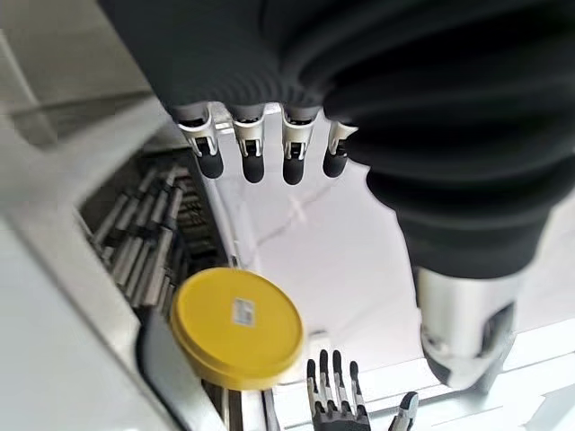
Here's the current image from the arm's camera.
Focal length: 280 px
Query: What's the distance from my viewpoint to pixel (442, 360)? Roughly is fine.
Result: It's 12 cm away.
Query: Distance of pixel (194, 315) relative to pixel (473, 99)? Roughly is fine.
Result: 36 cm
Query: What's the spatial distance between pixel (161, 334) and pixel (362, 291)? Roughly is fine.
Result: About 77 cm apart.
